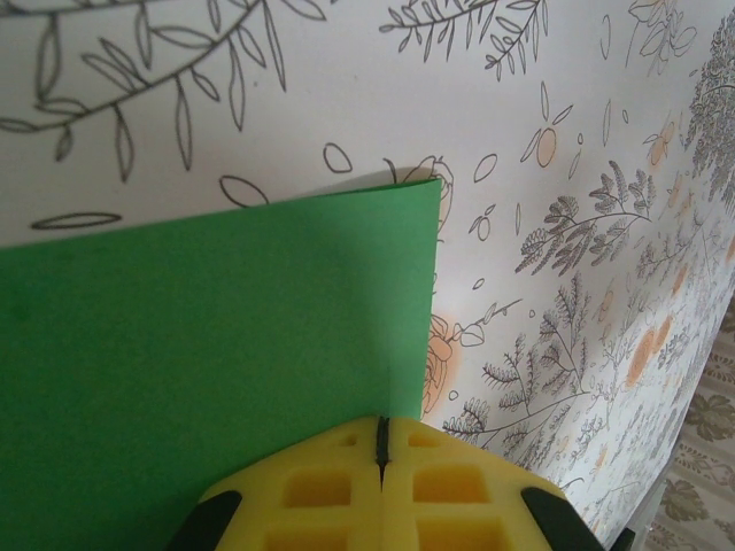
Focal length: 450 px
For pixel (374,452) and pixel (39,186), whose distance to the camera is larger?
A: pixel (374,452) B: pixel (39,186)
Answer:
A
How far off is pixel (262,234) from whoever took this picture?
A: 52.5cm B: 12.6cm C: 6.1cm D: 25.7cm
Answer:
C
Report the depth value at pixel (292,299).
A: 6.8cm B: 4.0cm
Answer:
A
